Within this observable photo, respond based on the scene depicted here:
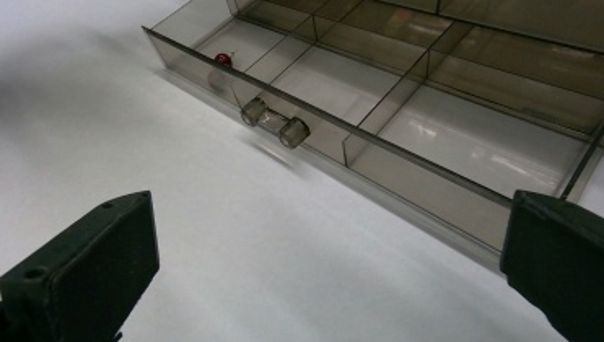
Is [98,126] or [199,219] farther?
[98,126]

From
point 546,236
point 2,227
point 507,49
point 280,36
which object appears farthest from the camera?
point 280,36

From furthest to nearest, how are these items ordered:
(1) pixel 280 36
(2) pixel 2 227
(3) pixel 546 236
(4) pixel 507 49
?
(1) pixel 280 36, (2) pixel 2 227, (4) pixel 507 49, (3) pixel 546 236

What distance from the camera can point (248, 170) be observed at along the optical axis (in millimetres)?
165

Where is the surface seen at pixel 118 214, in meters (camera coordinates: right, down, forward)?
(-0.035, 0.008, 0.067)

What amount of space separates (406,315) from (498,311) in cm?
2.8

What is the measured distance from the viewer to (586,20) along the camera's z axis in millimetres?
118

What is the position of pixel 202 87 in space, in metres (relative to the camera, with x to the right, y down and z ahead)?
(-0.059, -0.050, 0.210)

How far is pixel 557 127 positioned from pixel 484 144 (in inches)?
1.16

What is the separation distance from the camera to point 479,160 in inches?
5.77

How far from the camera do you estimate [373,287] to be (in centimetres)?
12.2

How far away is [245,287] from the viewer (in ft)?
0.43

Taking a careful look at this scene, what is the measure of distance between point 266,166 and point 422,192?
71 millimetres

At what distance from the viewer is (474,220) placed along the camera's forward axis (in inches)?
4.63

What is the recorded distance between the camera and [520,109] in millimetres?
155

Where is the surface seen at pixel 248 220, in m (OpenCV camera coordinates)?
(-0.023, 0.021, 0.148)

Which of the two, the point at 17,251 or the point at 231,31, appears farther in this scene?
the point at 231,31

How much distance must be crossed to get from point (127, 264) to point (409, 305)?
0.09 meters

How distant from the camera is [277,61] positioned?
0.645 feet

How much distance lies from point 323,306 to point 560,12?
12.9 centimetres

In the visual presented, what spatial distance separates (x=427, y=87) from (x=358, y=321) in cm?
11.8

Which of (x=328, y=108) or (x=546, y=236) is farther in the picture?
(x=328, y=108)

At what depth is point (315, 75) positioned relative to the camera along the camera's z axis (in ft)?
0.65
